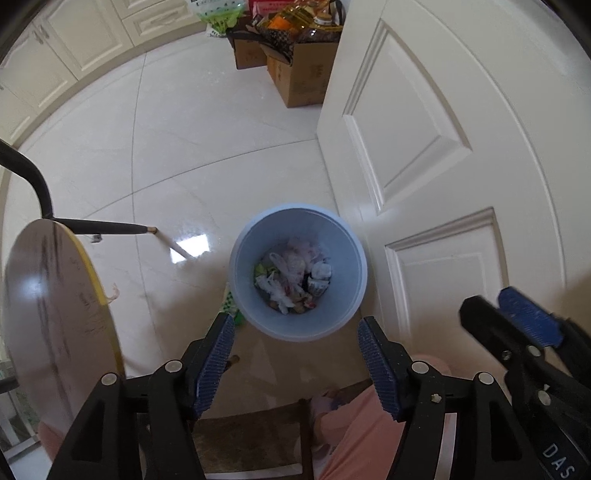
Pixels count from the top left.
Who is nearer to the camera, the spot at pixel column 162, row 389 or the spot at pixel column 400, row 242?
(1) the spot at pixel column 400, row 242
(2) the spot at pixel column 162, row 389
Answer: 2
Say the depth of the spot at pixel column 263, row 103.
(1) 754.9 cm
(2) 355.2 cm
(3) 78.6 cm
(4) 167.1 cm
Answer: 3
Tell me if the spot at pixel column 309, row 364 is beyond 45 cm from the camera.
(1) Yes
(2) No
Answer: 1
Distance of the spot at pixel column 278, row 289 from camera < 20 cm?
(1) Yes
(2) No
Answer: 2
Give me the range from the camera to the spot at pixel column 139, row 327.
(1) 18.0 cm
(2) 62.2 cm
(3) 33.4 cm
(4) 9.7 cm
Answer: 2
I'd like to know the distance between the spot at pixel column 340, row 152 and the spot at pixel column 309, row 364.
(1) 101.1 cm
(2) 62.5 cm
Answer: 2
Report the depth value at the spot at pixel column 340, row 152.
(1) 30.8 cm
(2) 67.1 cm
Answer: 2
